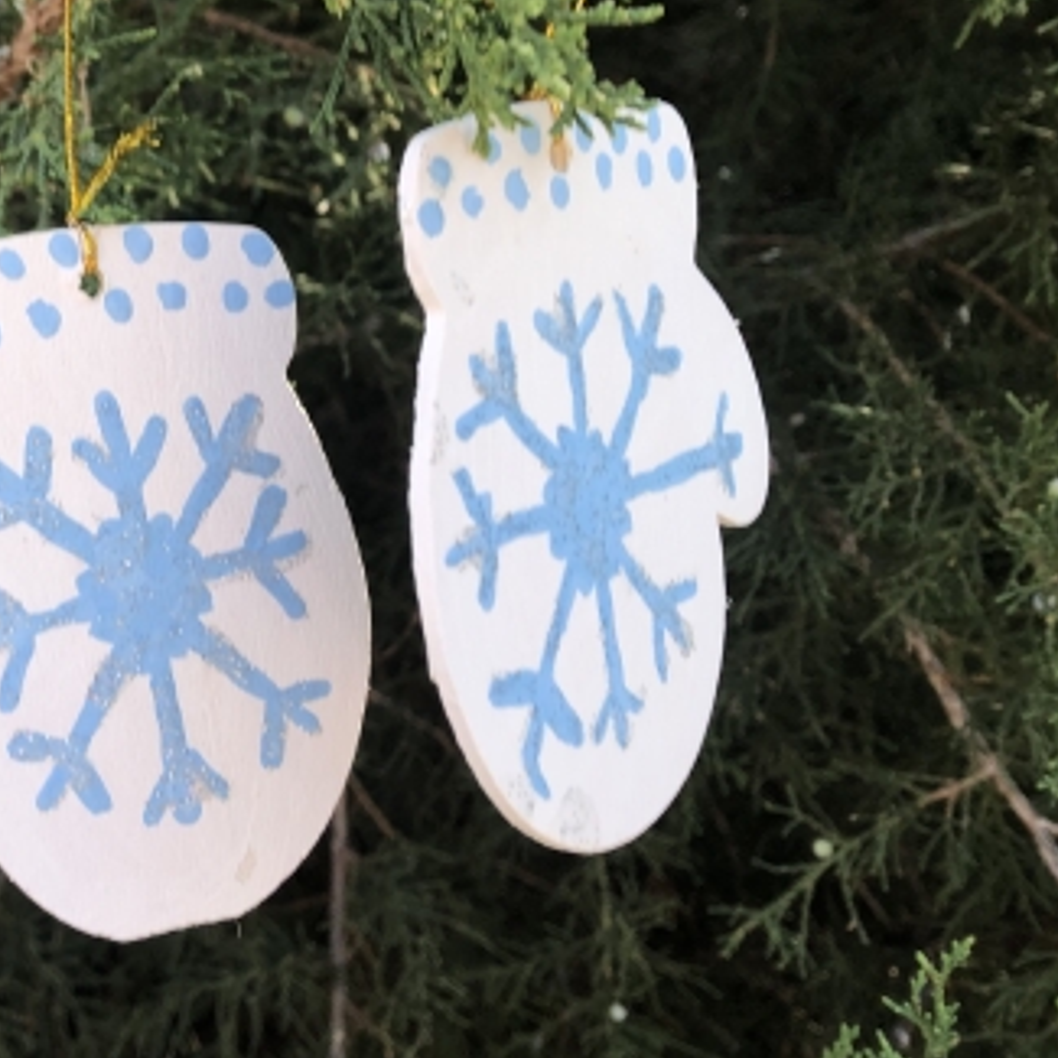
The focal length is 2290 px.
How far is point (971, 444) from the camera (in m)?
0.371
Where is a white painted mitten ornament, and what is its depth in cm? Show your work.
Pixel: (571, 463)
Edge pixels: (551, 112), (590, 848)
Apparent size = √((590 − 551)² + (848 − 112)²) = 737 px
Real size ≈ 8.7 cm
Depth = focal length × real size / apparent size = 2290 × 8.7 / 737 = 27.0 cm
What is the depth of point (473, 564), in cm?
25.6
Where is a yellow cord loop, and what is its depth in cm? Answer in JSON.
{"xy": [141, 131], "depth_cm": 27.6}
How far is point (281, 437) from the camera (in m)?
0.277
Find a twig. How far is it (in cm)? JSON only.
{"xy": [340, 965], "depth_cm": 40.7}
